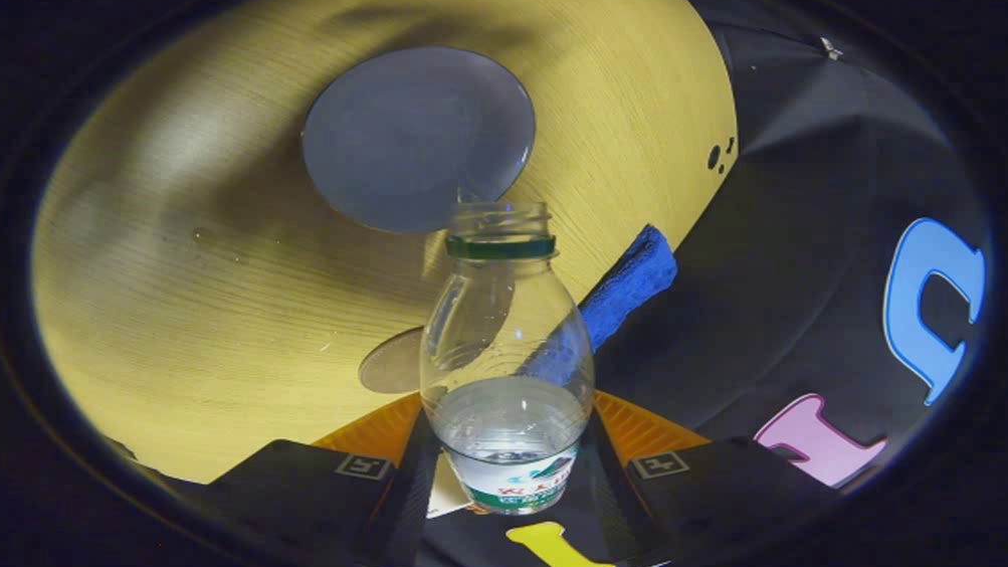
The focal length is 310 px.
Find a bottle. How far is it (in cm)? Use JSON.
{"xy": [509, 371], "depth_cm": 9.4}
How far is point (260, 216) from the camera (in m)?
0.114
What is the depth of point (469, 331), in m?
0.095
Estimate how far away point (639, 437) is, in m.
0.090
